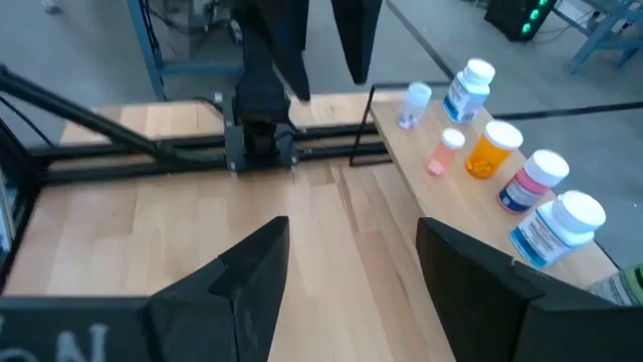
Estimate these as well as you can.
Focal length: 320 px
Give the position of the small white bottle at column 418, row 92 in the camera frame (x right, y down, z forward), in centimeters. (13.4, -11.9, 44.6)
